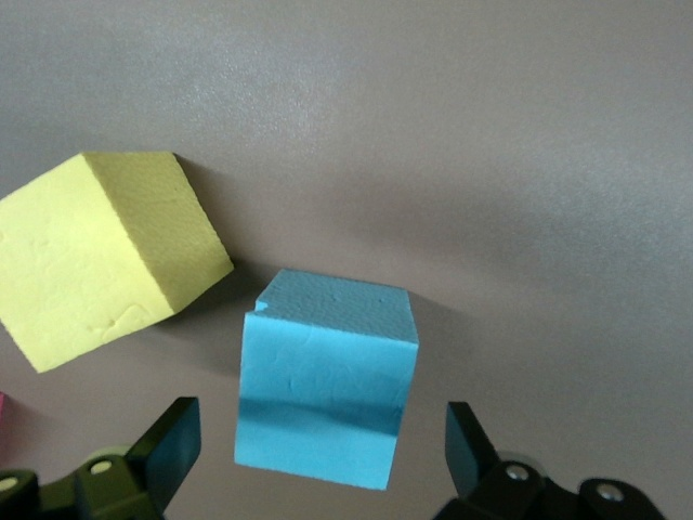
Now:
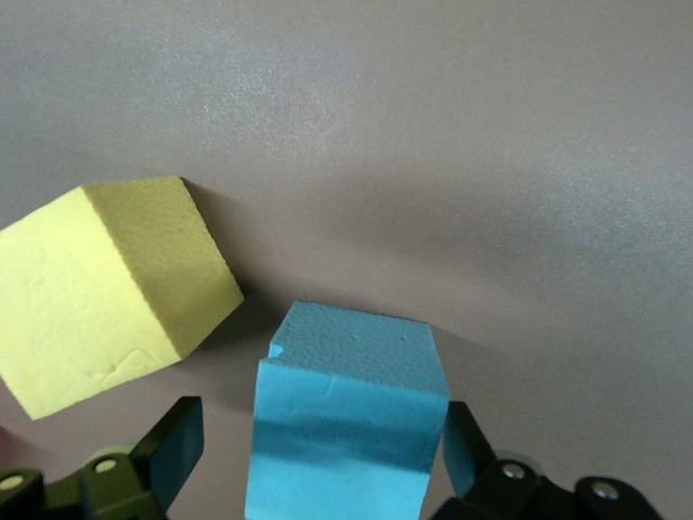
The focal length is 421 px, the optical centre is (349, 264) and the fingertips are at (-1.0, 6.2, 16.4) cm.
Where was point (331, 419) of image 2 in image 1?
[311, 366]
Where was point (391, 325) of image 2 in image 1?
[370, 290]
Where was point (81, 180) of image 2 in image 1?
[81, 151]
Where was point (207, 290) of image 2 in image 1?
[199, 256]
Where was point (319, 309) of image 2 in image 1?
[304, 276]
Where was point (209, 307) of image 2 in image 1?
[201, 270]
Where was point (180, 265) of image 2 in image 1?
[173, 232]
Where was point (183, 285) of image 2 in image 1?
[176, 249]
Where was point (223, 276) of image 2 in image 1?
[214, 245]
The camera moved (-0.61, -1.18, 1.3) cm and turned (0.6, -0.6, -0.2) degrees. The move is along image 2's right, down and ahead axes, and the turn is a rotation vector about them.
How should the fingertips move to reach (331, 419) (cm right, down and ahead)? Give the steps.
Match in image 1: (311, 366)
Lens distortion: small
Corrected for the turn = (311, 366) rotated by (-0.6, 0.6, 0.2) degrees = (315, 370)
Shift in y = 370 - 419 = -49 px
Pixels from centre = 370 - 264 = 106 px
Depth = (focal length · move down - pixels from centre · move ahead) / shift = (421 · (-1.18) - 106 · 1.3) / (-49) = (-496.78 - 137.8) / (-49) = -634.58 / (-49) = 13.0 cm
Right of the camera = (x - centre x) · depth / focal length = (331 - 349) · 13.0 / 421 = -0.6 cm
Down from the camera = (y - centre y) · depth / focal length = (419 - 264) · 13.0 / 421 = 4.8 cm
Offset = (right, down, depth) - fingertips = (-0.6, 4.8, 13.0) - (-1.0, 6.2, 16.4) = (0.4, -1.4, -3.4) cm
Would closing now pinch that exact spot? maybe
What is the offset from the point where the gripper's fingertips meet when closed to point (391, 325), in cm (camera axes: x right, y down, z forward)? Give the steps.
Match in image 1: (370, 290)
Lens distortion: small
Corrected for the turn = (370, 290) rotated by (-0.6, 0.6, 0.2) degrees = (374, 295)
Shift in y = 295 - 325 = -30 px
Pixels from centre = 295 - 264 = 31 px
Depth = (focal length · move down - pixels from centre · move ahead) / shift = (421 · (-1.18) - 31 · 1.3) / (-30) = (-496.78 - 40.3) / (-30) = -537.08 / (-30) = 17.9 cm
Right of the camera = (x - centre x) · depth / focal length = (391 - 349) · 17.9 / 421 = 1.8 cm
Down from the camera = (y - centre y) · depth / focal length = (325 - 264) · 17.9 / 421 = 2.6 cm
Offset = (right, down, depth) - fingertips = (1.8, 2.6, 17.9) - (-1.0, 6.2, 16.4) = (2.8, -3.6, 1.5) cm
Would closing now pinch that exact spot? no
